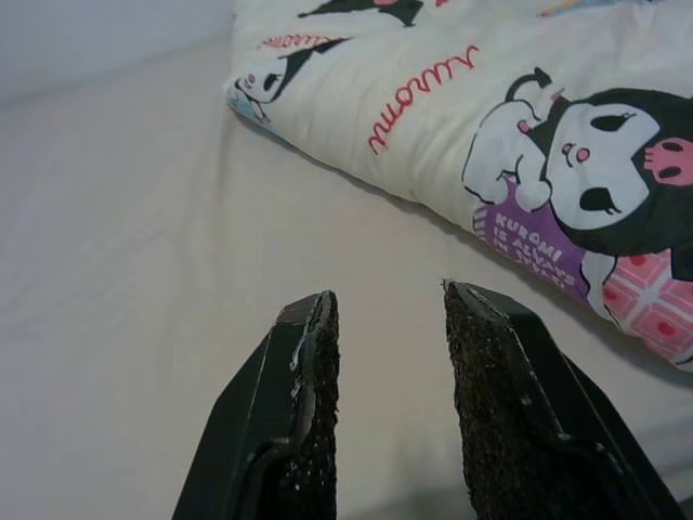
> Which of the surface at column 282, row 361 and the surface at column 99, row 412 is at the front, depth-wise?
the surface at column 282, row 361
> Which of the surface at column 616, row 165 and the surface at column 412, row 220 is at the front, depth-wise?
the surface at column 616, row 165
> Which of the surface at column 355, row 117 and the surface at column 657, row 373 is at the front, depth-wise?
the surface at column 657, row 373
> At what distance from the camera does the surface at column 623, row 187 appear? In metres, please.
0.29 m
